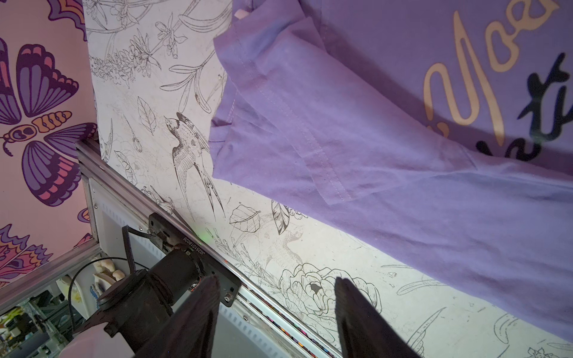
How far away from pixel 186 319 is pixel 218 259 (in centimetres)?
27.9

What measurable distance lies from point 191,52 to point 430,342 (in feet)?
1.268

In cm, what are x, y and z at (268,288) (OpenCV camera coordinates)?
(-1.3, 15.7, 29.8)

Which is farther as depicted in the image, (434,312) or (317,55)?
(434,312)

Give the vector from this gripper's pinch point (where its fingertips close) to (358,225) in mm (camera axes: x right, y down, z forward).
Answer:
(80, -3, 104)

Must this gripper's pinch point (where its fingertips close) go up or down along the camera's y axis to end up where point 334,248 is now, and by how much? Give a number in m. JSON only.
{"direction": "down", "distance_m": 0.026}

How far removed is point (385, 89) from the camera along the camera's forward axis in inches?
6.08

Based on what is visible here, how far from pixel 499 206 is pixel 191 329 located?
0.210m

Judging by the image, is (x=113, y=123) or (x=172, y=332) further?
(x=113, y=123)

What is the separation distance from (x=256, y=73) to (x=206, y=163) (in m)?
0.132

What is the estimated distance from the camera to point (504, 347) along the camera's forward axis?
0.182m

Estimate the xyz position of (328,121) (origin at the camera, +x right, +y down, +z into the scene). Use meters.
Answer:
(0.045, -0.045, 0.178)

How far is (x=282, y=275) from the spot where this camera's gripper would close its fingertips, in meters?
0.197

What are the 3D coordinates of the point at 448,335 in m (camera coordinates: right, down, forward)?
(0.172, 0.151, 0.202)

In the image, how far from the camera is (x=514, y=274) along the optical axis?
0.523 ft

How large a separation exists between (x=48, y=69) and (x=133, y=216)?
255 millimetres

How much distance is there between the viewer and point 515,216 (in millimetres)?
146

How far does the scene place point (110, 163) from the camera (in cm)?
36.7

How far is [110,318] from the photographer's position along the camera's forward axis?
221 millimetres

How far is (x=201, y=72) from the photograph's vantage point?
8.65 inches

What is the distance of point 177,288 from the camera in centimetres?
31.2

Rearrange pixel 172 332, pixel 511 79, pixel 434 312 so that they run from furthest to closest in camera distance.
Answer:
pixel 434 312 > pixel 511 79 > pixel 172 332

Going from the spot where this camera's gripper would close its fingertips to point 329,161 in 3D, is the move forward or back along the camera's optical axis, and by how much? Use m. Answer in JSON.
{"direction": "forward", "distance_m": 0.094}

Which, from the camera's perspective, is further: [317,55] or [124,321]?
[124,321]

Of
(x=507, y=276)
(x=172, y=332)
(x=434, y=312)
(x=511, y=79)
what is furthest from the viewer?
(x=434, y=312)

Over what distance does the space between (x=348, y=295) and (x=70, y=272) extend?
73.3 cm

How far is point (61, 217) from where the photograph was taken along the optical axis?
44.0cm
